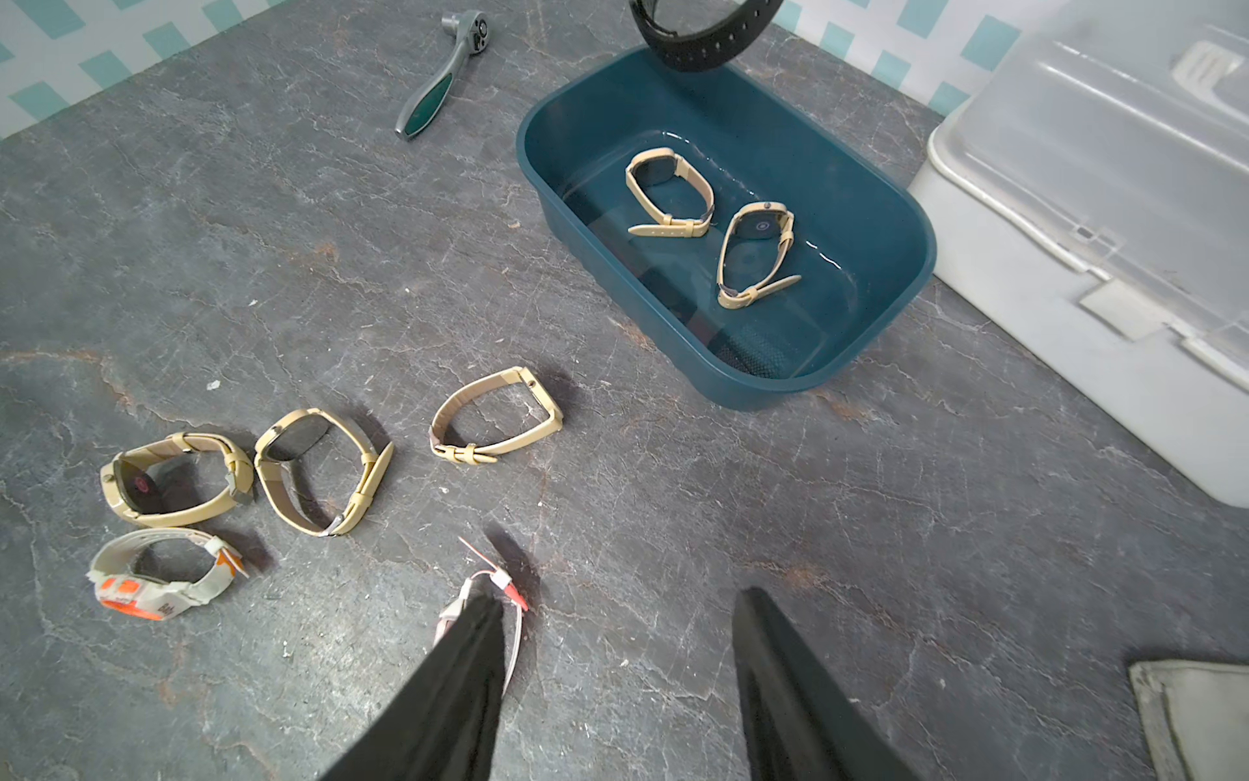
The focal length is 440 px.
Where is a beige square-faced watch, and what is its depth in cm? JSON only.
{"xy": [293, 435], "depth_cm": 25.4}
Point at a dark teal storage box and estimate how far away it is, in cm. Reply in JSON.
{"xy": [765, 351], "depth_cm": 29.0}
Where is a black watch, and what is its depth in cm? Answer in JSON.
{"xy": [691, 53], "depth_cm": 22.3}
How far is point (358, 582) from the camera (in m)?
0.239
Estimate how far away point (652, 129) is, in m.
0.360
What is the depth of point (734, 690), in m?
0.220
